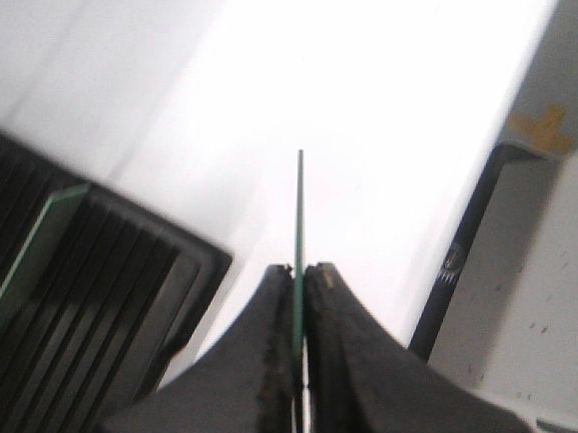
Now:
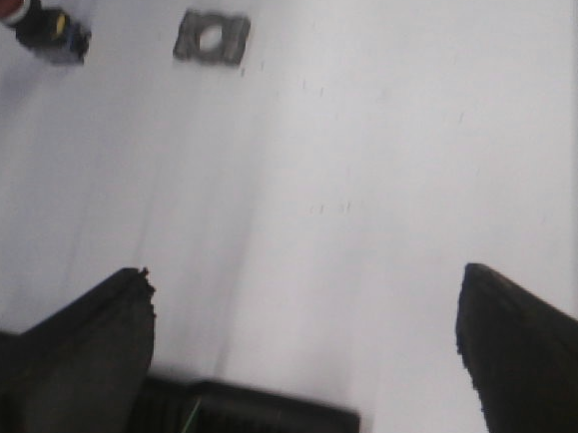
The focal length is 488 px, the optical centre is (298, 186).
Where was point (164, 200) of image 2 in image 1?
out of view
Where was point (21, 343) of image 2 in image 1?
on the gripper
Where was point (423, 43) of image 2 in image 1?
out of view
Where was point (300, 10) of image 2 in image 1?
out of view
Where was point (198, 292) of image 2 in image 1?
[117, 99]
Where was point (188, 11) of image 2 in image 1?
out of view
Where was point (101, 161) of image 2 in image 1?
out of view
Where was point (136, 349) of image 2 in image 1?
on the gripper
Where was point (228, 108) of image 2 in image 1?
out of view
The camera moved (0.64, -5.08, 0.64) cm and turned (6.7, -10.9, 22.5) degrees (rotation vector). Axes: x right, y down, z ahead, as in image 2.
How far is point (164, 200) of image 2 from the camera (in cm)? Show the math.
In image 1: out of view, so can't triangulate
Depth ≈ 33.8 cm
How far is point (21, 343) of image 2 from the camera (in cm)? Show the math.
In image 1: it moves with the camera, so can't triangulate
Depth ≈ 7.4 cm
